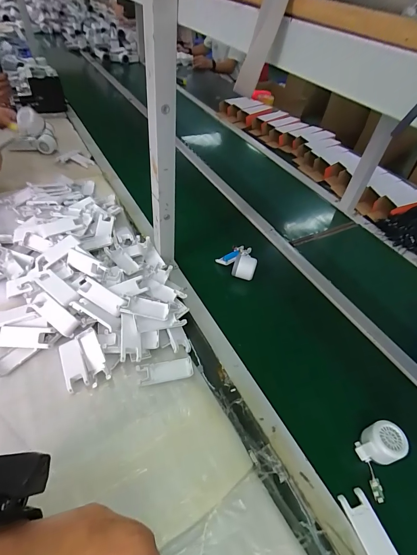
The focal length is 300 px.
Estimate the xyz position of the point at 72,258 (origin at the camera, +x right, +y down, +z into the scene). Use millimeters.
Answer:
(-301, -42, 662)

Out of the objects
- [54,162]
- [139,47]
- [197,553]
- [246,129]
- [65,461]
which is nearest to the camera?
[197,553]

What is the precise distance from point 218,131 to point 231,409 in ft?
4.63

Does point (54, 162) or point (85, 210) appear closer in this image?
point (85, 210)

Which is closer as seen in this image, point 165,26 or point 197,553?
point 197,553

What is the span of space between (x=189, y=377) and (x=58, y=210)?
572mm

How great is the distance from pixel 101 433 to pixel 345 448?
48.6cm

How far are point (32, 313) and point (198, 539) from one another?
1.560 ft

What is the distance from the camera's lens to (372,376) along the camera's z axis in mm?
678

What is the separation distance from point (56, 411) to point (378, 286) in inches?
31.96

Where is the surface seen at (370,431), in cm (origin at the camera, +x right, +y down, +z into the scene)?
(27.8, 26.5, 51.2)

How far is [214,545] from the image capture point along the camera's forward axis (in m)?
0.41

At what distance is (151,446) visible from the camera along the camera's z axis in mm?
482

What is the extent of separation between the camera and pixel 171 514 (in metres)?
0.43

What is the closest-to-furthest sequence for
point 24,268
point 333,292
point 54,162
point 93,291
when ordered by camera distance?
point 93,291 < point 24,268 < point 333,292 < point 54,162

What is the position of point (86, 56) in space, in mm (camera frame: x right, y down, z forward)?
(-822, -1483, 2008)

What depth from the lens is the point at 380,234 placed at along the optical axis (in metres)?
0.97

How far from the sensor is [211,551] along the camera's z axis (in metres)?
0.41

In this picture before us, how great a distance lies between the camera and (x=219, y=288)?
80.7cm

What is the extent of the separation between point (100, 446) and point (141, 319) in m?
0.23

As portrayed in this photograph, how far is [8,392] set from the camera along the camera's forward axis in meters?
0.52

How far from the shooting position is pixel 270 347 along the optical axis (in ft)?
2.55

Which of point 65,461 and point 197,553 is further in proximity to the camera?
point 65,461
